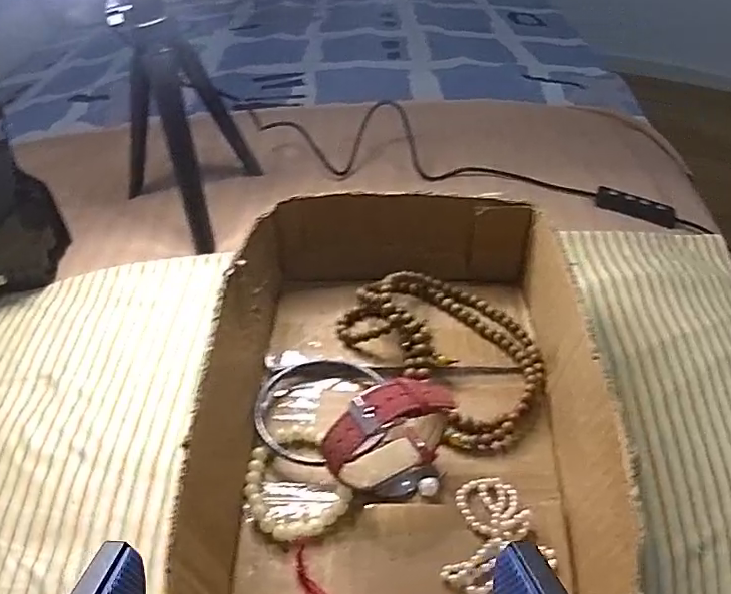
**Give a pixel on the box, and its distance along the optical axis in cm.**
(x=608, y=424), 24.7 cm

**please estimate depth for the tripod**
42.8 cm, roughly.

**Is a red watch visible?**
Yes.

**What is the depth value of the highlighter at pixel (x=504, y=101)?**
I can't find the highlighter in this picture.

